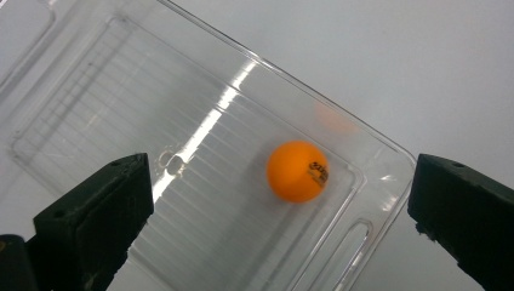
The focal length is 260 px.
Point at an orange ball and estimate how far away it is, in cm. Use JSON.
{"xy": [300, 170], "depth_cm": 16.3}
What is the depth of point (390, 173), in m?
0.20
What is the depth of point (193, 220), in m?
0.20
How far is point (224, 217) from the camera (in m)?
0.20
